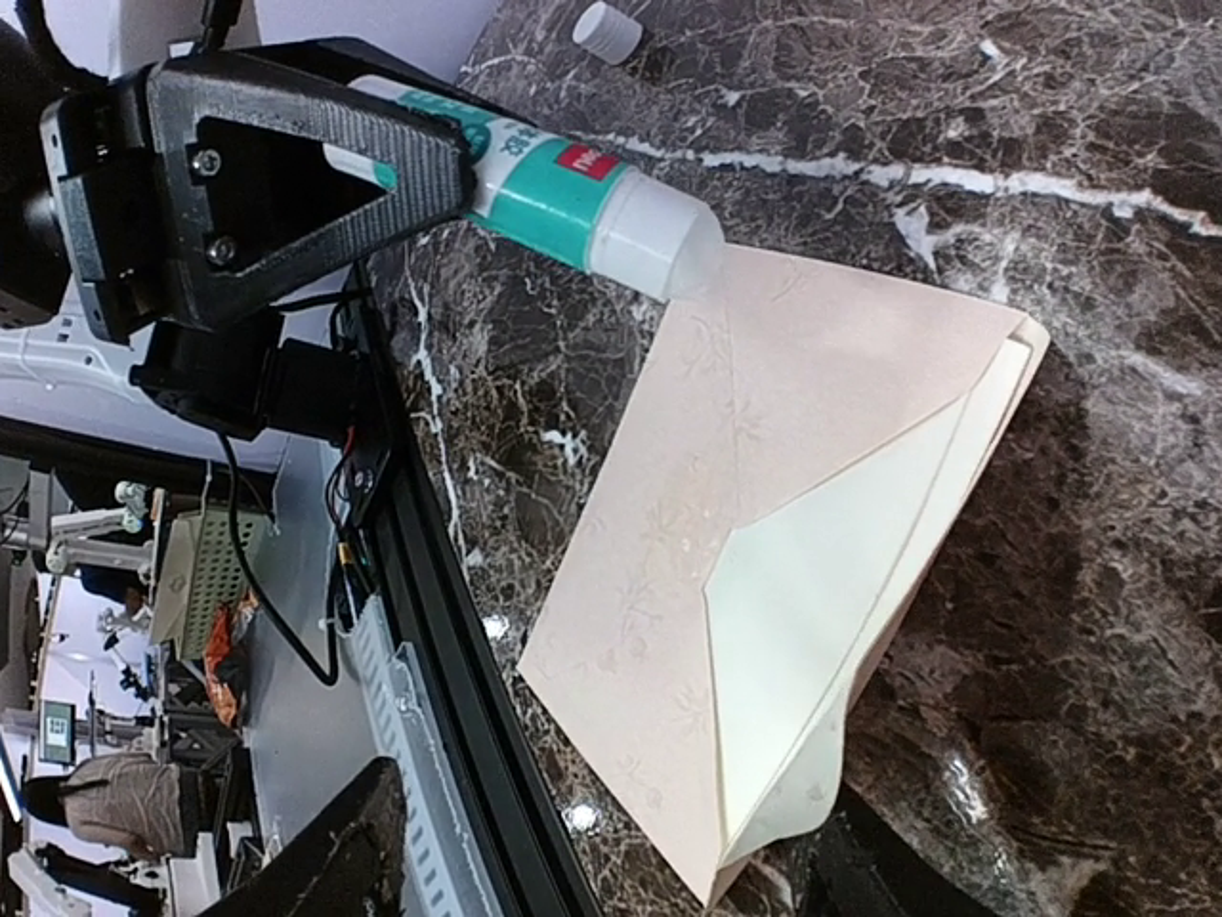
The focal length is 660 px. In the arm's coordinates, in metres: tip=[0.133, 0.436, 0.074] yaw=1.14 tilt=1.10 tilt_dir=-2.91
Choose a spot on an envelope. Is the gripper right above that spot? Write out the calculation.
Envelope: pixel (821, 409)
Where the gripper would land: (815, 749)
Error right in the image ~ 0.009 m
Error up in the image ~ 0.078 m
Image right, in the arm's axes = (cos(yaw), sin(yaw)) = (cos(1.14), sin(1.14)) = (0.418, 0.909)
Image up, in the arm's axes = (-sin(yaw), cos(yaw)) = (-0.909, 0.418)
Move = error right * image right + error up * image up = 0.009 * (0.418, 0.909) + 0.078 * (-0.909, 0.418) = (-0.067, 0.041) m
New position = tip + move = (0.133, 0.436) + (-0.067, 0.041) = (0.066, 0.477) m
Distance to move = sqrt((-0.067)**2 + 0.041**2) = 0.079 m
Lined up (within 0.02 m)? 0.079 >= 0.02, so no
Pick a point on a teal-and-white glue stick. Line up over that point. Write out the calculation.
Teal-and-white glue stick: pixel (554, 195)
Where the gripper would land: (815, 749)
Error right in the image ~ 0.009 m (measured in the arm's xy plane; from this camera angle, the point appears left of the landing spot)
Error up in the image ~ 0.098 m
Image right, in the arm's axes = (cos(yaw), sin(yaw)) = (cos(1.14), sin(1.14)) = (0.418, 0.909)
Image up, in the arm's axes = (-sin(yaw), cos(yaw)) = (-0.909, 0.418)
Move = error right * image right + error up * image up = 0.009 * (0.418, 0.909) + 0.098 * (-0.909, 0.418) = (-0.085, 0.049) m
New position = tip + move = (0.133, 0.436) + (-0.085, 0.049) = (0.048, 0.485) m
Distance to move = sqrt((-0.085)**2 + 0.049**2) = 0.098 m
Lined up already (within 0.02 m)? 0.098 >= 0.02, so no
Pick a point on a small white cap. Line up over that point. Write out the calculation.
Small white cap: pixel (608, 33)
Where the gripper would land: (815, 749)
Error right in the image ~ -0.046 m
Error up in the image ~ 0.275 m
Image right, in the arm's axes = (cos(yaw), sin(yaw)) = (cos(1.14), sin(1.14)) = (0.418, 0.909)
Image up, in the arm's axes = (-sin(yaw), cos(yaw)) = (-0.909, 0.418)
Move = error right * image right + error up * image up = -0.046 * (0.418, 0.909) + 0.275 * (-0.909, 0.418) = (-0.269, 0.073) m
New position = tip + move = (0.133, 0.436) + (-0.269, 0.073) = (-0.136, 0.509) m
Distance to move = sqrt((-0.269)**2 + 0.073**2) = 0.279 m
Lined up already (within 0.02 m)? 0.279 >= 0.02, so no
